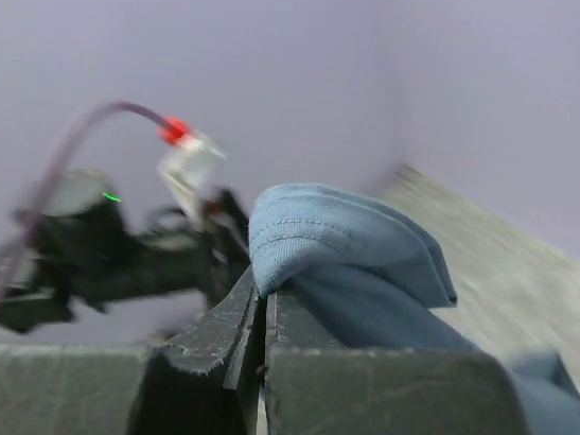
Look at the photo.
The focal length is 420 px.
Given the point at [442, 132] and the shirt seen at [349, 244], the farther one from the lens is the point at [442, 132].
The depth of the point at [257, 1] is 68.3 centimeters.
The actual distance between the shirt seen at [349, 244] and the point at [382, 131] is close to 86.6 centimeters.
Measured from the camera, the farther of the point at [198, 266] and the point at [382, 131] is the point at [382, 131].
